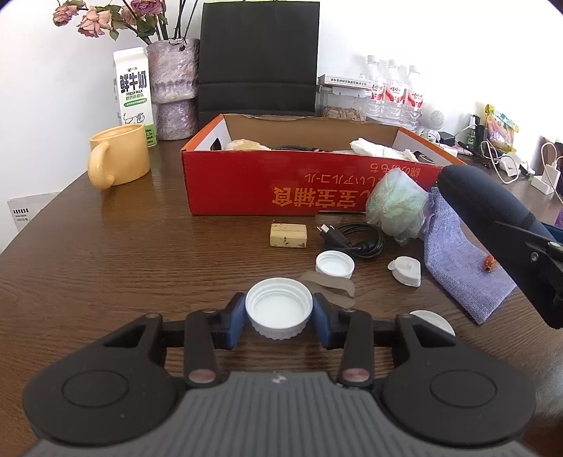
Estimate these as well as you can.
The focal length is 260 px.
### What is the length of the yellow soap bar near x=284, y=235 at its widest or tallest, whichever is longer? Use m.
0.030

### Do you know how wide the small white lid near x=337, y=264 is? Use m.
0.030

### Which is farther out, the small white lid near x=337, y=264 or the red cardboard box near x=276, y=183?
red cardboard box

